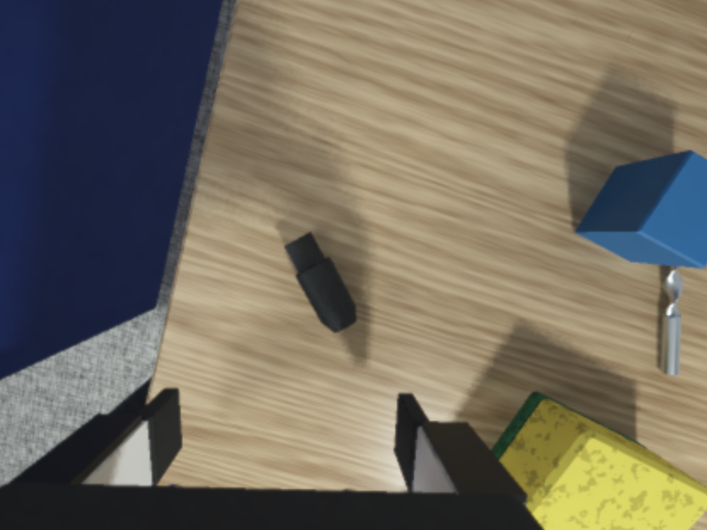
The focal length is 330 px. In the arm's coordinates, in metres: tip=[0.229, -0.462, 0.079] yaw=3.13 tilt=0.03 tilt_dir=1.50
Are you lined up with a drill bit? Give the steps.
Drill bit: at (672, 324)
Spot straight below the gripper: (293, 390)
Error right in the picture ≈ 0.155 m
Error up in the picture ≈ 0.035 m
Picture right, in the arm's axes = (cos(yaw), sin(yaw)) = (cos(3.13), sin(3.13)) = (-1.000, 0.012)
Picture up, in the arm's axes = (-sin(yaw), cos(yaw)) = (-0.012, -1.000)
Move = error right · picture right + error up · picture up = 0.155 · (-1.000, 0.012) + 0.035 · (-0.012, -1.000) = (-0.155, -0.033) m
New position = tip + move = (0.229, -0.462) + (-0.155, -0.033) = (0.074, -0.495) m
Distance to move = √((-0.155)² + (-0.033)²) = 0.158 m
Lined up (within 0.02 m)? 0.158 ≥ 0.02, so no
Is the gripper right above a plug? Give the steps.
Plug: at (322, 283)
Spot straight below the gripper: (293, 390)
Error right in the picture ≈ 0.011 m
Error up in the picture ≈ 0.050 m
Picture right, in the arm's axes = (cos(yaw), sin(yaw)) = (cos(3.13), sin(3.13)) = (-1.000, 0.012)
Picture up, in the arm's axes = (-sin(yaw), cos(yaw)) = (-0.012, -1.000)
Move = error right · picture right + error up · picture up = 0.011 · (-1.000, 0.012) + 0.050 · (-0.012, -1.000) = (-0.012, -0.050) m
New position = tip + move = (0.229, -0.462) + (-0.012, -0.050) = (0.217, -0.512) m
Distance to move = √((-0.012)² + (-0.050)²) = 0.051 m
Lined up (within 0.02 m)? 0.051 ≥ 0.02, so no
